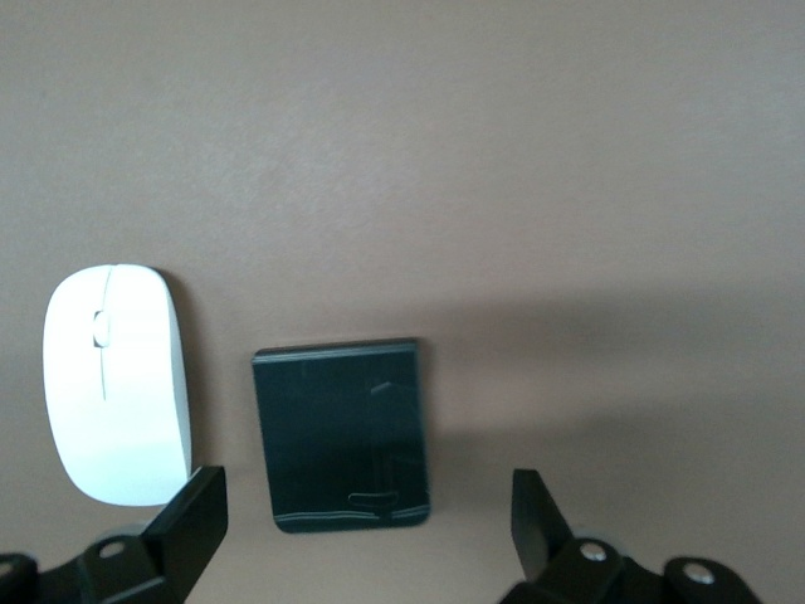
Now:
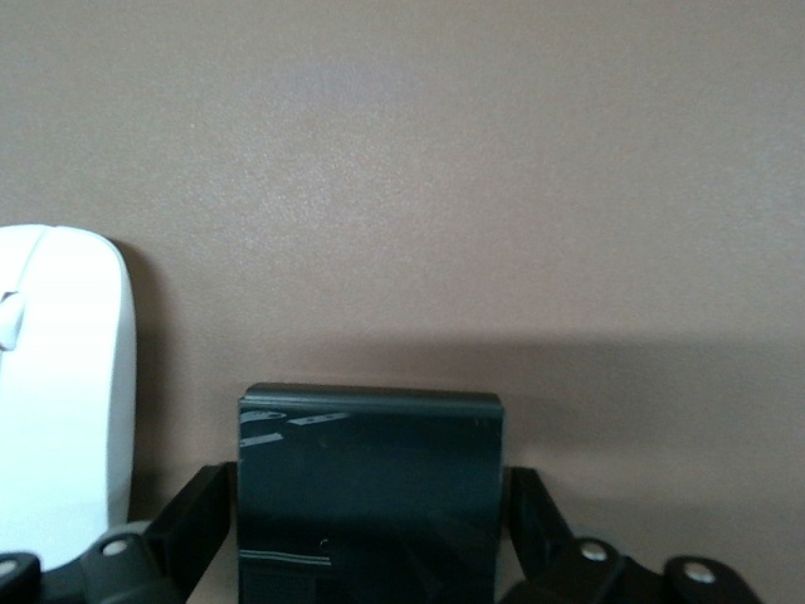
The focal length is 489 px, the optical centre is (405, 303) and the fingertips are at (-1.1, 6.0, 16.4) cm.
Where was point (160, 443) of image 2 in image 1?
[204, 398]
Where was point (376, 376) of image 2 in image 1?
[345, 335]
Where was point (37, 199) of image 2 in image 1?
[97, 247]
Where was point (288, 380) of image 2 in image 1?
[282, 345]
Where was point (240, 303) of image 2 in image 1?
[243, 299]
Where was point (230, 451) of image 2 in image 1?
[250, 394]
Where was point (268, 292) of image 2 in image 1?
[261, 289]
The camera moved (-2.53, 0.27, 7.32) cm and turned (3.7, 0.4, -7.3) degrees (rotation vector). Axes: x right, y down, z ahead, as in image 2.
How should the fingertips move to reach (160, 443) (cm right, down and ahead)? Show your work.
In image 1: (204, 398)
Lens distortion: small
With the camera's turn undone = (204, 398) rotated by (-3.7, -0.4, 7.3) degrees = (185, 404)
Disparity in y = 404 - 443 = -39 px
Pixels from centre = 404 - 303 = 101 px
Depth = (focal length · move down - pixels from centre · move ahead) / disparity = (489 · 0.27 - 101 · 7.32) / (-39) = (132.03 - 739.32) / (-39) = -607.29 / (-39) = 15.6 cm
Right of the camera = (x - centre x) · depth / focal length = (160 - 405) · 15.6 / 489 = -7.8 cm
Down from the camera = (y - centre y) · depth / focal length = (443 - 303) · 15.6 / 489 = 4.5 cm
Offset = (right, down, depth) - fingertips = (-7.8, 4.5, 15.6) - (-1.1, 6.0, 16.4) = (-6.7, -1.5, -0.8) cm
Would the fingertips close on that exact spot? no
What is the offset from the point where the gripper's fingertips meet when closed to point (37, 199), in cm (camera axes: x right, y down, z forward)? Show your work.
In image 1: (97, 247)
Lens distortion: small
With the camera's turn undone = (97, 247) rotated by (-3.7, -0.4, 7.3) degrees = (102, 240)
Disparity in x = 102 - 37 = 65 px
Pixels from centre = 102 - 405 = -303 px
Depth = (focal length · move right - pixels from centre · move ahead) / disparity = (489 · (-2.53) - (-303) · 7.32) / 65 = (-1237.17 - (-2217.96)) / 65 = 980.79 / 65 = 15.1 cm
Right of the camera ≈ -11.5 cm
Down from the camera ≈ -3.3 cm
Offset = (right, down, depth) - fingertips = (-11.5, -3.3, 15.1) - (-1.1, 6.0, 16.4) = (-10.4, -9.3, -1.3) cm
Would the fingertips close on that exact spot? no
